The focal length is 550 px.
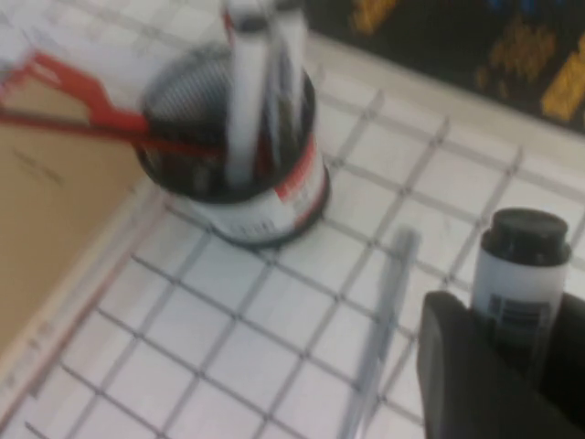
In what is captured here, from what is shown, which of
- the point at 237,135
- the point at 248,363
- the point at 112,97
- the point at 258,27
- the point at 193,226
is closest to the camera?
the point at 258,27

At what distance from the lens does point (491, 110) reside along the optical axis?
35.0 centimetres

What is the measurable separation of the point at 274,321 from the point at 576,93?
230mm

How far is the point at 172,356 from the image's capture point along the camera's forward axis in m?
0.339

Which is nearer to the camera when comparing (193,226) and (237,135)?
(237,135)

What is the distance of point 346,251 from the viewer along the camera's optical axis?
1.129ft

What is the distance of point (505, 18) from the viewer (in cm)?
36.6

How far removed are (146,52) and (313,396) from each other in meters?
0.301

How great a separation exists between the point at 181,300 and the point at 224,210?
0.092 meters

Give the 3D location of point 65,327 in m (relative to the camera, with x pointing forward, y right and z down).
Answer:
(0.350, -0.138, 0.064)

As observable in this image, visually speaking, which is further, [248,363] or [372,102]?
[372,102]

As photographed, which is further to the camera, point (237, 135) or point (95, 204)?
point (95, 204)

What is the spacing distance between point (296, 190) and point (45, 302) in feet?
0.572

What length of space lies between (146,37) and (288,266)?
241 millimetres

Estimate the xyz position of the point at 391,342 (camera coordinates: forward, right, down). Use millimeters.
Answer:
(315, 61, 67)

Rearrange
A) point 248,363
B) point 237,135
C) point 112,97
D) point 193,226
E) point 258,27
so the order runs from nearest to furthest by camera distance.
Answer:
point 258,27 < point 237,135 < point 248,363 < point 193,226 < point 112,97

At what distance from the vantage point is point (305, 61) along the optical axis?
400 millimetres

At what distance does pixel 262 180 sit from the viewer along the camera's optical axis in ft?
0.890

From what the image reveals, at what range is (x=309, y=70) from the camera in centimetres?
39.7

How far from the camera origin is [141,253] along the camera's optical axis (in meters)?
0.367

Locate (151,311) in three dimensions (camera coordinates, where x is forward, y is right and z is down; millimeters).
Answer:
(353, -85, 55)

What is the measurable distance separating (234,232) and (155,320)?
82mm

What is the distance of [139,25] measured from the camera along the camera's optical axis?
0.464 meters
